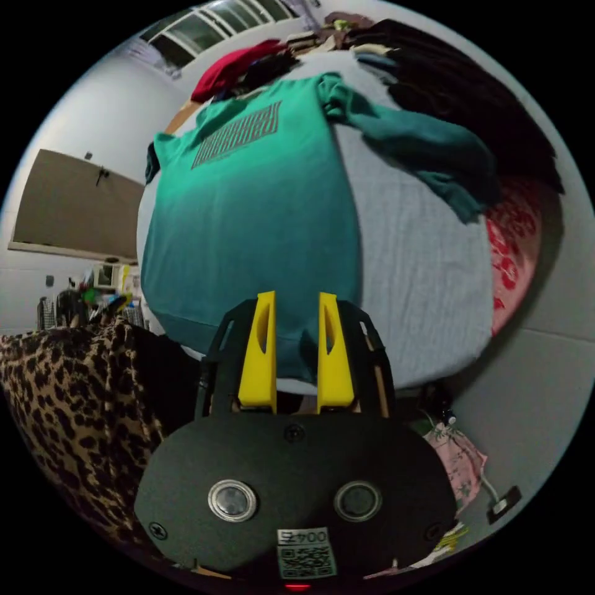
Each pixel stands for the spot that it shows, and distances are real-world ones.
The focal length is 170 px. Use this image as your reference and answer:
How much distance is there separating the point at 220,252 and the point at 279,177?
169 mm

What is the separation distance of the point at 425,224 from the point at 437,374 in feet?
0.68

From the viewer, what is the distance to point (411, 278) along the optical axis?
0.19 metres

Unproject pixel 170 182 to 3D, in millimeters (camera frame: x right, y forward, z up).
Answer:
(-394, 369, 372)

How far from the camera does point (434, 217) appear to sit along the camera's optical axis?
18.0 cm

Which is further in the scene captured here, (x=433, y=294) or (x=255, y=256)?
(x=255, y=256)

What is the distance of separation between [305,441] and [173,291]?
400 mm

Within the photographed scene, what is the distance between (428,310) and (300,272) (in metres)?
0.18

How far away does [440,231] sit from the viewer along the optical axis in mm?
177

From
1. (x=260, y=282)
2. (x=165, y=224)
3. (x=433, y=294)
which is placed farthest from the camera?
(x=165, y=224)

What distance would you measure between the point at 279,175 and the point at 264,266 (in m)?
0.17

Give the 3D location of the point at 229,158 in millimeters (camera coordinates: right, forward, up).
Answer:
(-154, 293, 326)

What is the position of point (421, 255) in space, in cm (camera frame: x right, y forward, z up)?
(16.5, 18.8, 6.2)

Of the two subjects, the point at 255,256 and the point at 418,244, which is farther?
the point at 255,256

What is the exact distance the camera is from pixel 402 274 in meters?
0.20

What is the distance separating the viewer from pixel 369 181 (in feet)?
0.68

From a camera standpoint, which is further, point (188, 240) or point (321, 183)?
point (188, 240)

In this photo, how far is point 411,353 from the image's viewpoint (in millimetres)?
192

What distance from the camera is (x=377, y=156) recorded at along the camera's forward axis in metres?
0.20

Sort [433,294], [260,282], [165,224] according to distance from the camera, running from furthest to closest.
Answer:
[165,224] → [260,282] → [433,294]

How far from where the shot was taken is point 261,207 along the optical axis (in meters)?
0.26

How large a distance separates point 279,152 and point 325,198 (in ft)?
0.50

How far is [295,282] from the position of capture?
24.1 centimetres
